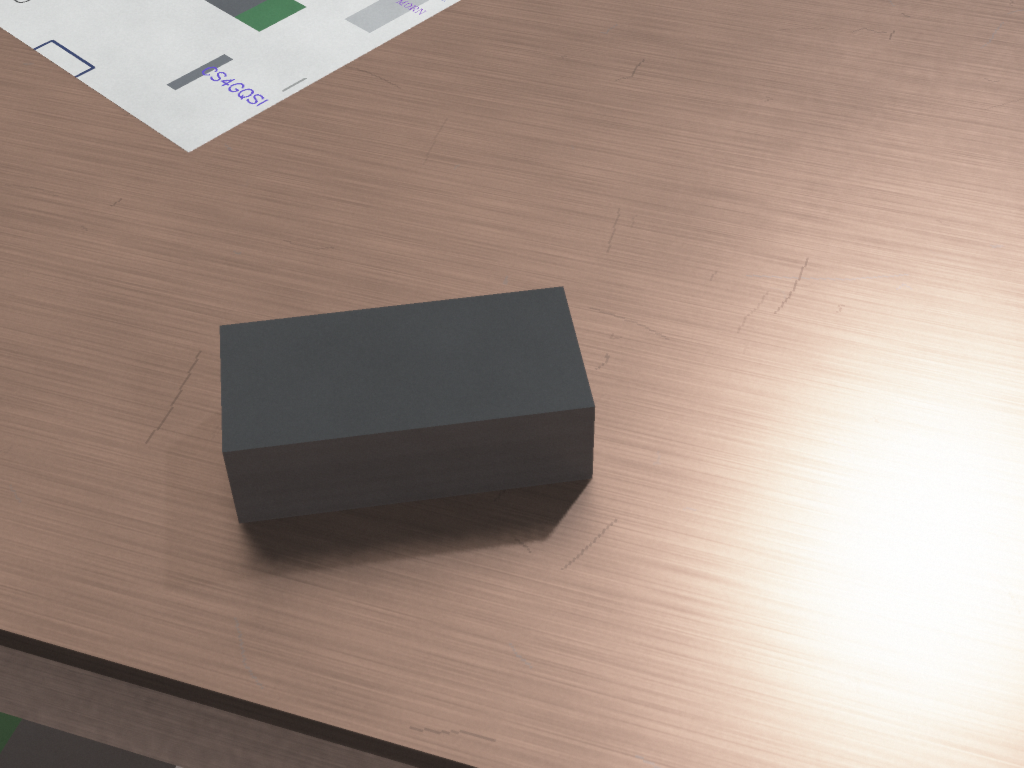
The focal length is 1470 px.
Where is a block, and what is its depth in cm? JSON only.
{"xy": [403, 404], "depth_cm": 27.0}
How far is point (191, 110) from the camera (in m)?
0.37
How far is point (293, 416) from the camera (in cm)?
26.9
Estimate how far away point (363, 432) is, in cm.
26.6
